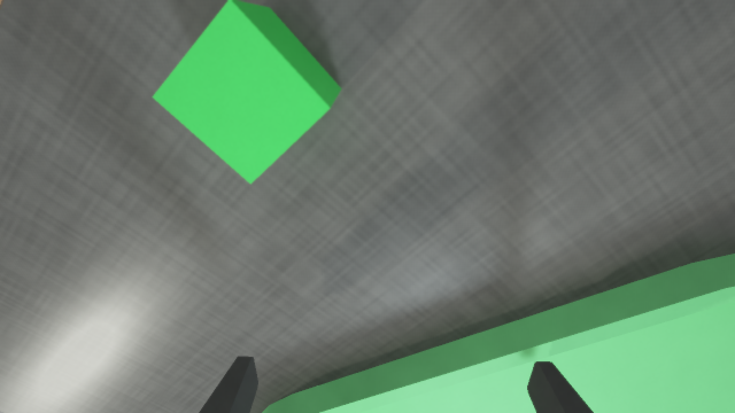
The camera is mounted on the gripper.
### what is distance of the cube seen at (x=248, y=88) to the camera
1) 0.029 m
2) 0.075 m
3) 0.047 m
2

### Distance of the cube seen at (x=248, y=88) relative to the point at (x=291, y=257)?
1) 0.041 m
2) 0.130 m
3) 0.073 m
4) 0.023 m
3

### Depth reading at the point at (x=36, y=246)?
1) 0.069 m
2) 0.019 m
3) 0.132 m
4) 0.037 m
3

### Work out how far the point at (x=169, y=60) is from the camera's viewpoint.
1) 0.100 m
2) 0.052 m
1

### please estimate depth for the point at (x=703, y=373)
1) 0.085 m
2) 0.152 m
2

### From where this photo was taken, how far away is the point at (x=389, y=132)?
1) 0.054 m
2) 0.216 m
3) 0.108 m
3

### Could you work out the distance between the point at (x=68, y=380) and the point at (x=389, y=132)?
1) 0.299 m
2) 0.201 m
2

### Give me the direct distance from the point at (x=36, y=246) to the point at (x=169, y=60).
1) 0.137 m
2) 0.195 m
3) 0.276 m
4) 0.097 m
4

